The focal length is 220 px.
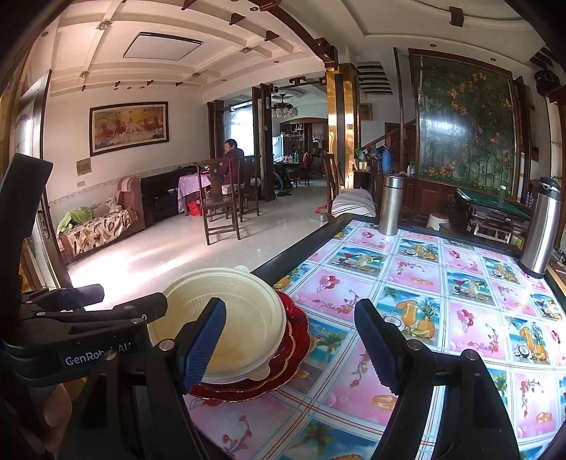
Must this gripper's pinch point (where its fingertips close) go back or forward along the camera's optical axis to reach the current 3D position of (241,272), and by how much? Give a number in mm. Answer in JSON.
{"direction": "forward", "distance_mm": 140}

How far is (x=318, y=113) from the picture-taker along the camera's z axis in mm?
5490

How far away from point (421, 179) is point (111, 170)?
5.529m

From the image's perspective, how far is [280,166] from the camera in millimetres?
5355

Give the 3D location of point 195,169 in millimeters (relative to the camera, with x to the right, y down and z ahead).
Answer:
(-2124, -1685, 4425)

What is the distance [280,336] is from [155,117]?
17.205ft

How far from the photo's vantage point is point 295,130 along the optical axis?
5948 millimetres

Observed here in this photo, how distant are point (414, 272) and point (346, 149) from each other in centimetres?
321.1

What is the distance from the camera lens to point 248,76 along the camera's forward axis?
3.539m

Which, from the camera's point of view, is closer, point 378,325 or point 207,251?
point 378,325

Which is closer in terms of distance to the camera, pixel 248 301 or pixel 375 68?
pixel 248 301

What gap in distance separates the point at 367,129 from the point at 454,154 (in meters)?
3.908

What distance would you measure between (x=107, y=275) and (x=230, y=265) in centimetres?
154.0

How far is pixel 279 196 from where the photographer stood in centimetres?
497.1

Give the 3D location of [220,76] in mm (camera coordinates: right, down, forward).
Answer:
(-1502, -3655, 3543)

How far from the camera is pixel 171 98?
3.630m

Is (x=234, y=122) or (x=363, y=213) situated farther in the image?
(x=234, y=122)

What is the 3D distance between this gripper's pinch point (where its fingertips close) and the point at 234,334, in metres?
0.142

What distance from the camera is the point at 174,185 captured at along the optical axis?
4.038m

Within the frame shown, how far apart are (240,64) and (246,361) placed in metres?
4.895

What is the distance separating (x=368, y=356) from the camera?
0.851ft

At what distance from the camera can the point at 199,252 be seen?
2372mm

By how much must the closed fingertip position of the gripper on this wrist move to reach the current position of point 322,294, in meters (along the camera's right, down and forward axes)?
(0.063, 0.059, 0.272)

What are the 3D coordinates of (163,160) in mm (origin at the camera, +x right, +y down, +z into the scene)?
(-2809, -1855, 4026)

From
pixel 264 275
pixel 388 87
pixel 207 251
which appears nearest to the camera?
pixel 264 275

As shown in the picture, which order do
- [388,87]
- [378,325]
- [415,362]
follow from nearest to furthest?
1. [415,362]
2. [378,325]
3. [388,87]

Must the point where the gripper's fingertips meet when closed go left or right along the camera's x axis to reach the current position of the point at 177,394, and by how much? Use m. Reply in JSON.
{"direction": "left", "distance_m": 0.036}
